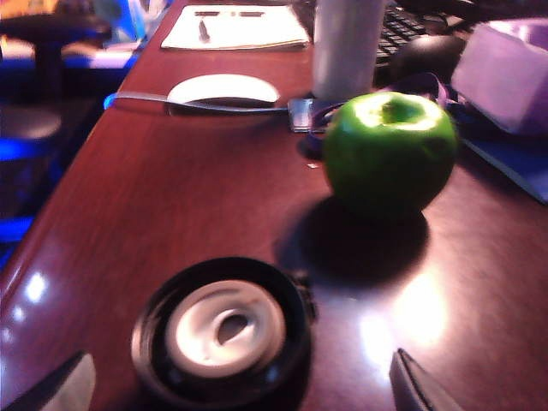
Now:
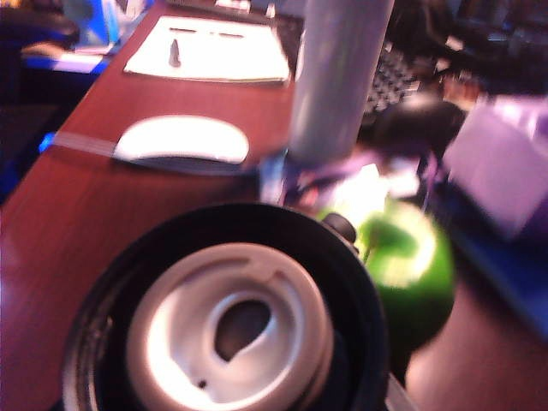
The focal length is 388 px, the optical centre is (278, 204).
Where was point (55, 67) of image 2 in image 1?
[91, 65]
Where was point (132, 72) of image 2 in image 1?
[168, 47]
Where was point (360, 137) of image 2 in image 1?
[376, 81]
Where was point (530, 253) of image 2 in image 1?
[533, 147]
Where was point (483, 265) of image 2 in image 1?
[490, 158]
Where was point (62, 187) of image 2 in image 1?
[130, 127]
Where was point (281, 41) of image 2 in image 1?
[297, 14]
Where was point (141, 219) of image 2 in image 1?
[197, 144]
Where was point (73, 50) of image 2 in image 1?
[105, 49]
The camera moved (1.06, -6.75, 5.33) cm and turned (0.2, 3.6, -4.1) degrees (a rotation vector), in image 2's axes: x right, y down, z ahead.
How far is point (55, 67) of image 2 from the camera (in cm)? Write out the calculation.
In image 1: (91, 65)
Lens distortion: small
Without the rotation = (91, 65) rotated by (-0.2, -3.6, 4.1) degrees = (71, 48)
Shift in y = 48 - 67 = -19 px
Pixels from centre = 48 - 204 = -156 px
Depth = (focal length · move down - pixels from centre · move ahead) / shift = (388 · (-6.75) - (-156) · 5.33) / (-19) = (-2619 - (-831.48)) / (-19) = -1787.52 / (-19) = 94.1 cm
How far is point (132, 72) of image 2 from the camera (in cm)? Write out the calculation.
In image 1: (168, 47)
Lens distortion: small
Without the rotation = (168, 47) rotated by (-0.2, -3.6, 4.1) degrees = (153, 37)
Shift in y = 37 - 72 = -35 px
Pixels from centre = 37 - 204 = -167 px
Depth = (focal length · move down - pixels from centre · move ahead) / shift = (388 · (-6.75) - (-167) · 5.33) / (-35) = (-2619 - (-890.11)) / (-35) = -1728.89 / (-35) = 49.4 cm
